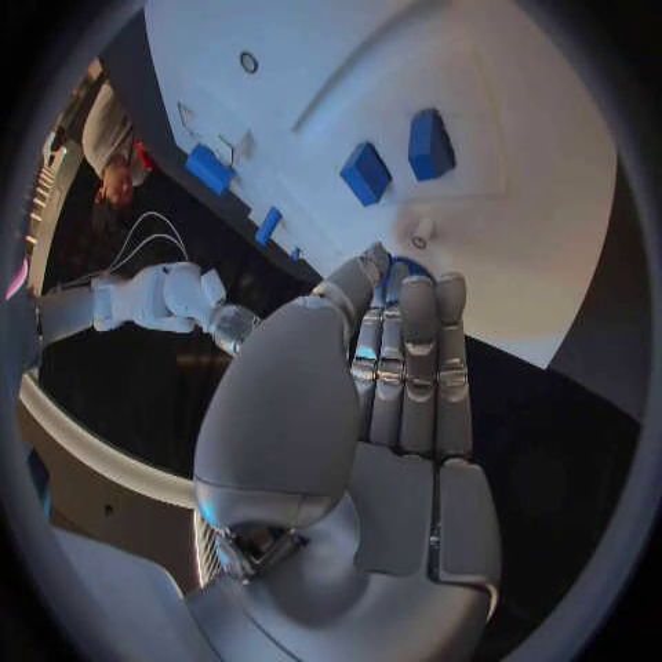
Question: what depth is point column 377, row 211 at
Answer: 11.5 cm from the camera.

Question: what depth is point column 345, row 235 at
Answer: 16.9 cm from the camera.

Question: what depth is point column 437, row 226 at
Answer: 9.4 cm from the camera.

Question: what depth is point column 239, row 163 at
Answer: 15.4 cm from the camera.

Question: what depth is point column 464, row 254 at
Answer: 9.6 cm from the camera.

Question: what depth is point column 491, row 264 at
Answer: 8.5 cm from the camera.

